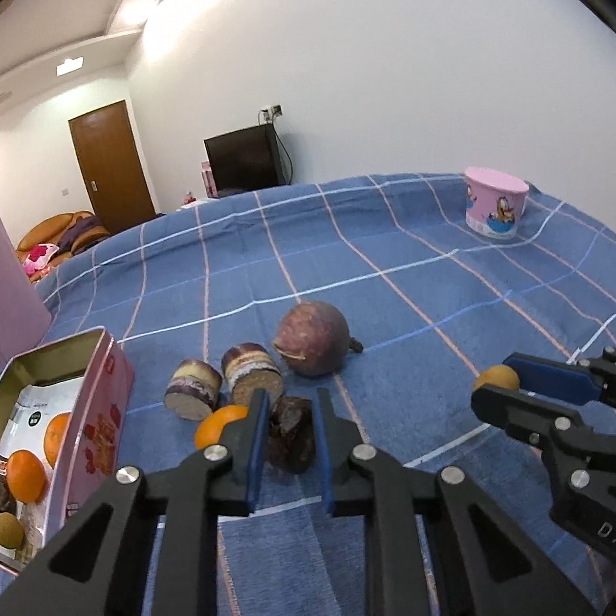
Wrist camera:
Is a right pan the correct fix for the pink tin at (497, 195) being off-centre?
yes
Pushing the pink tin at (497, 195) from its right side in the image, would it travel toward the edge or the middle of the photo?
the middle
